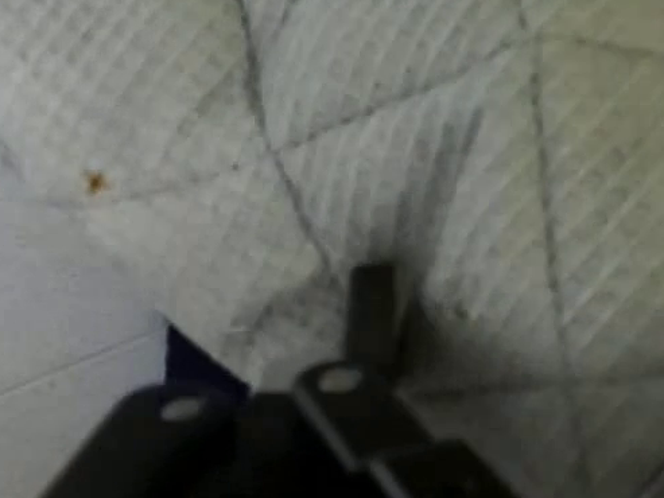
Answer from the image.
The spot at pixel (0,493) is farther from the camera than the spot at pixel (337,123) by 20.6cm.
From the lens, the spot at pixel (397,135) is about 14.9cm away.
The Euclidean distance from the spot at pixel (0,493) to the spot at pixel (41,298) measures 7.2cm.
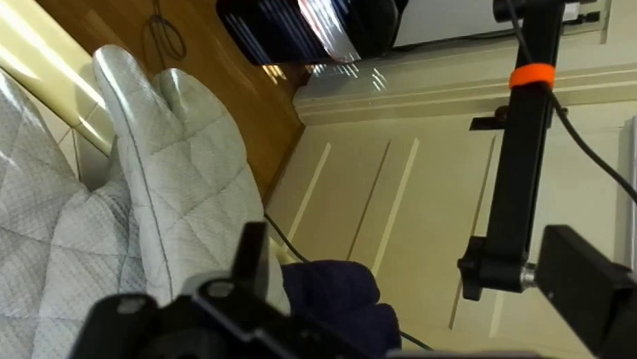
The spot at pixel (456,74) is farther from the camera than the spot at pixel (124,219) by 132.2cm.
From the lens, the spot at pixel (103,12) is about 138.9cm away.
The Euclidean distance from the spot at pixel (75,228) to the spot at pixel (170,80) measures 16.6cm.
